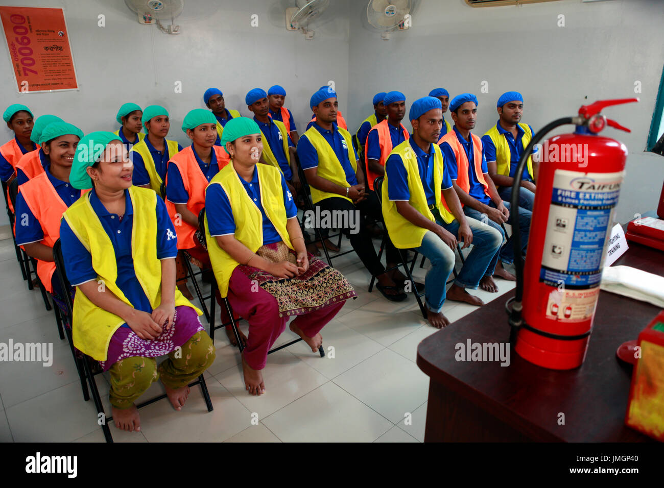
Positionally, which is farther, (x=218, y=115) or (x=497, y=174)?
(x=218, y=115)

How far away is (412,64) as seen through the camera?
5.42m

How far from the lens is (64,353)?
2605mm

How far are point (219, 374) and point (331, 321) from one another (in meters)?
0.85

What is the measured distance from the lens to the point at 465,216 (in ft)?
9.96

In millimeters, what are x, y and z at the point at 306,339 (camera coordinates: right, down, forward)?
(-155, 574, 2525)

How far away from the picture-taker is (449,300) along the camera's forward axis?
3.22m

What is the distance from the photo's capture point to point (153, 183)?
11.5 ft

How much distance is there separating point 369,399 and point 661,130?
12.2ft

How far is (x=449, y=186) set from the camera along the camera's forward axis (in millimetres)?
3068

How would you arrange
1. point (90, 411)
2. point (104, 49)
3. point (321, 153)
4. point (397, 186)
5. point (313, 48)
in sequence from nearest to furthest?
point (90, 411)
point (397, 186)
point (321, 153)
point (104, 49)
point (313, 48)

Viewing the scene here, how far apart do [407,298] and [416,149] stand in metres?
1.12

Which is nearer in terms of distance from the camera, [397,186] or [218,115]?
[397,186]

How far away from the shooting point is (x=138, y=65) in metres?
4.63

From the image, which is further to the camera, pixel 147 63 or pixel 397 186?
pixel 147 63

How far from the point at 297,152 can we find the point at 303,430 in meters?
2.39

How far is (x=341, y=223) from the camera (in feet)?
11.6

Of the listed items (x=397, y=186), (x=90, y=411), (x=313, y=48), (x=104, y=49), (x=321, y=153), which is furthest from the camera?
(x=313, y=48)

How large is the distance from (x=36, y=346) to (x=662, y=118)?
5.29 m

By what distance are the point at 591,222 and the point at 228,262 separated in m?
1.86

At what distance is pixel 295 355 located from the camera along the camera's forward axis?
8.40 ft

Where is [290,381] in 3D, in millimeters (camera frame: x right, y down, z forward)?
(-230, 760, 2328)

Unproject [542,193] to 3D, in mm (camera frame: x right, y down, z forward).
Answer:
(399, -96, 799)
